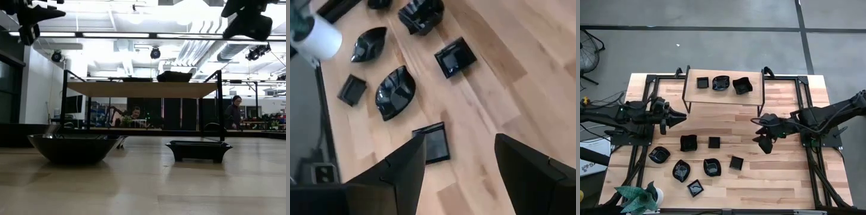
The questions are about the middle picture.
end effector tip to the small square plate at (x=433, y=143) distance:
8.7 in
